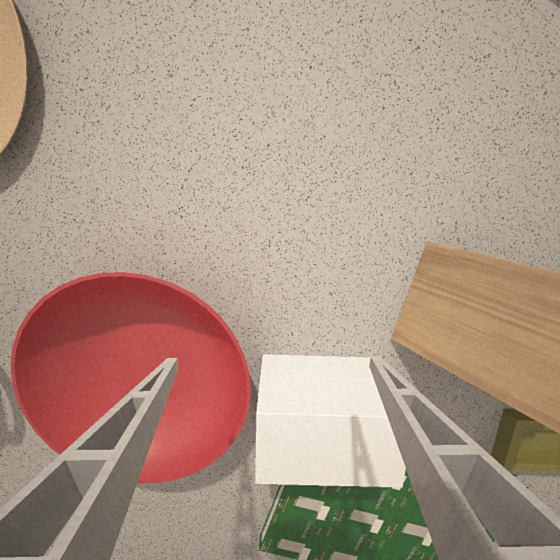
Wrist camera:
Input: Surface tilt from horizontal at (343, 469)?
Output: 0 degrees
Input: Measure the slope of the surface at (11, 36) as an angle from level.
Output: 18 degrees
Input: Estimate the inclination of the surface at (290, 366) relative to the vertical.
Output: 0 degrees
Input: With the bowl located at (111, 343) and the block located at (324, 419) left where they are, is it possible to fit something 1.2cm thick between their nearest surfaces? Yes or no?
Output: no
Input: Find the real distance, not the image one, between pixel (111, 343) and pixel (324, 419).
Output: 19.8cm
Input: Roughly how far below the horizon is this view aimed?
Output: 77 degrees
